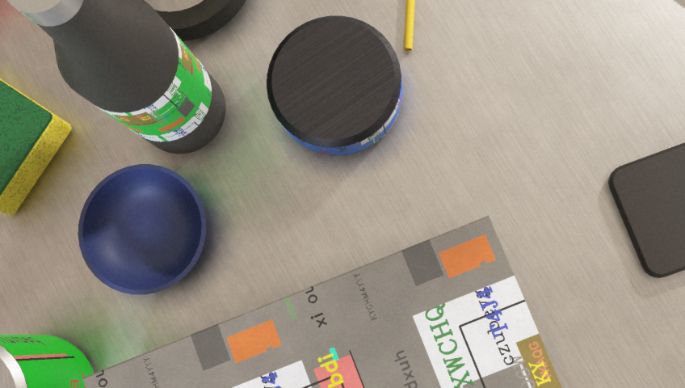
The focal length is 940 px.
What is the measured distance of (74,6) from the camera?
0.407 meters

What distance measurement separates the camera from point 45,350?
1.807ft

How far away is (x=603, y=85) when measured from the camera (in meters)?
0.599

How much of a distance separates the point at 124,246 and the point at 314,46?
179mm

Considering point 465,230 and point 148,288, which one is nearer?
point 465,230

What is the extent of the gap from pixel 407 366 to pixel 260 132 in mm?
203

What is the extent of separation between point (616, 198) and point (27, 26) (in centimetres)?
41.1

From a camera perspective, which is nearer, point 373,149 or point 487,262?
point 487,262

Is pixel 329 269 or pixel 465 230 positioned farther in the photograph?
pixel 329 269

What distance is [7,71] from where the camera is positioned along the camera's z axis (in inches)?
25.26

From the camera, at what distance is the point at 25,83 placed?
0.639 meters

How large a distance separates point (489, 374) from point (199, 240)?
20.9 centimetres

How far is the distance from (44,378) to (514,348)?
26.0 centimetres

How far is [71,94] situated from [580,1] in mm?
345

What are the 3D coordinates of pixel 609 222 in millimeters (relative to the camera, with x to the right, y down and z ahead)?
(167, 18, 586)

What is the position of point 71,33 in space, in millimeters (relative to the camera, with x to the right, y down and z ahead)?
(-123, -73, 424)

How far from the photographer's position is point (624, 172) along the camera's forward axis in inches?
22.89

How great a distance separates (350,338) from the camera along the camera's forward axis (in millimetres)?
494

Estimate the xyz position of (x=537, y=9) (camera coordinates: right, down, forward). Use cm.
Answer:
(12.7, -12.1, 61.1)

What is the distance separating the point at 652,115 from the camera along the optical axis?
59.3 cm

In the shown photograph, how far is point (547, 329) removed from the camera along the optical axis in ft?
1.901
